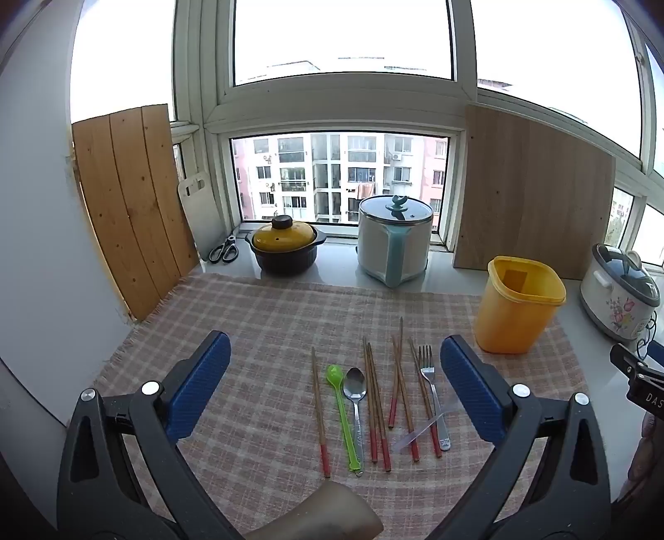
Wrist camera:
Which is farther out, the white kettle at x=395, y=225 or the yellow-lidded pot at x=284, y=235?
The yellow-lidded pot.
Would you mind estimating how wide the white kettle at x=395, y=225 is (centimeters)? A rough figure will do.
About 16 cm.
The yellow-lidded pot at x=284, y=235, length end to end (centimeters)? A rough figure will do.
About 14 cm.
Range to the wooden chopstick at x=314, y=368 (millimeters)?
About 373 mm.
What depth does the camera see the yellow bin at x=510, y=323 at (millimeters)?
About 320 mm.
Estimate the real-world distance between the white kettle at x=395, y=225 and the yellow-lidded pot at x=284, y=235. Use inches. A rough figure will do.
About 9 in.
